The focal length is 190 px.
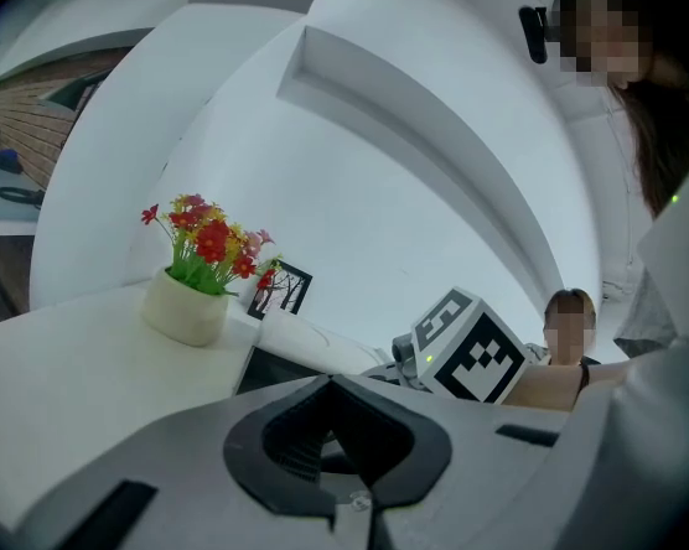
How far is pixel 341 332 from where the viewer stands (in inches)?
20.89

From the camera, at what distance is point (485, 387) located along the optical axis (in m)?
0.094

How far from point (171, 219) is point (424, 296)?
2.167 feet

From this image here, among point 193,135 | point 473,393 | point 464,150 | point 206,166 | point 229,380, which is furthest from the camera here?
point 464,150

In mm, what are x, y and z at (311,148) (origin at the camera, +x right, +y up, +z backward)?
(-83, 350, -455)

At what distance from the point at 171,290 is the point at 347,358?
0.892 ft

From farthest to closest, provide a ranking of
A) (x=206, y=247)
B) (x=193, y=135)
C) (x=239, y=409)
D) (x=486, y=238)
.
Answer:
(x=486, y=238) → (x=193, y=135) → (x=206, y=247) → (x=239, y=409)

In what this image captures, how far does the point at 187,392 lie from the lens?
0.440ft

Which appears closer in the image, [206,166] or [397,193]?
[206,166]

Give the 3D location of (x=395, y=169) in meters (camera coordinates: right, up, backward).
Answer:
(0.162, 0.325, -0.533)

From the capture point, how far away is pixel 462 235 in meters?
0.638

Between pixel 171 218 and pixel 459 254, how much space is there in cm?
78.1

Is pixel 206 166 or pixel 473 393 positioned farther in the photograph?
pixel 206 166

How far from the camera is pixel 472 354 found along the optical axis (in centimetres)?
10.0

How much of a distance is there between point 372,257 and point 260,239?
359mm

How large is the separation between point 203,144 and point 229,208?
6.77 inches

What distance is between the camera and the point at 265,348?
7.25 inches

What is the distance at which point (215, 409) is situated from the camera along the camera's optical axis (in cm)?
5.8

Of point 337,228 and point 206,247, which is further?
point 337,228

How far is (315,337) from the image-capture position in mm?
290

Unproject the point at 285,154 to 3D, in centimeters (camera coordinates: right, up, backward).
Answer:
(-15.0, 32.4, -43.7)

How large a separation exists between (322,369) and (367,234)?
0.402 meters

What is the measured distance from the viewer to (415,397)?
0.078 metres
